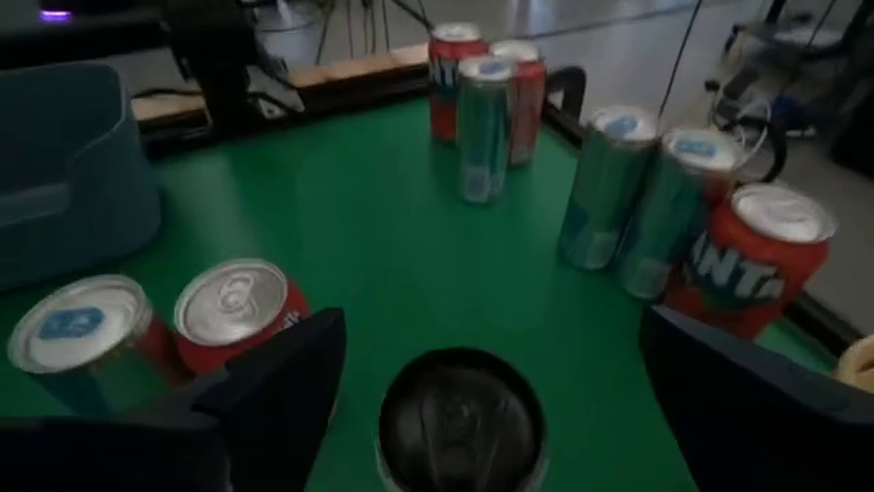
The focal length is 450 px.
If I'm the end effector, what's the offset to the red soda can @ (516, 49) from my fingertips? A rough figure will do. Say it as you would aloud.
Right: six centimetres, up: nine centimetres, forward: thirty-nine centimetres
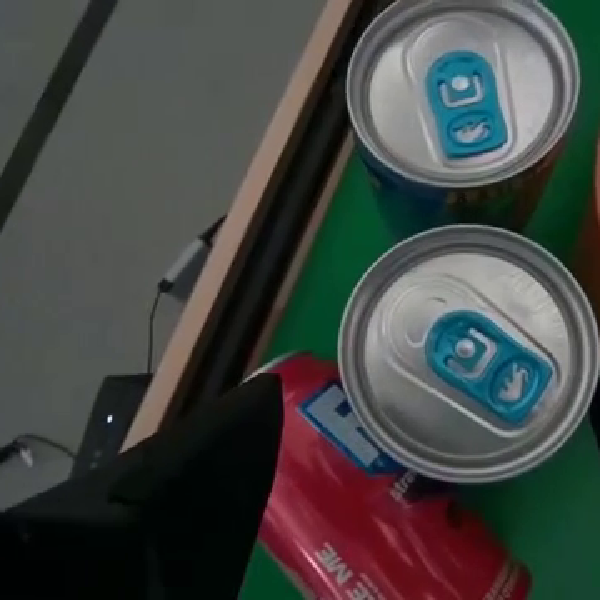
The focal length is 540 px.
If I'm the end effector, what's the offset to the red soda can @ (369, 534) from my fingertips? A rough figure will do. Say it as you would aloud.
Left: one centimetre, down: seven centimetres, forward: four centimetres
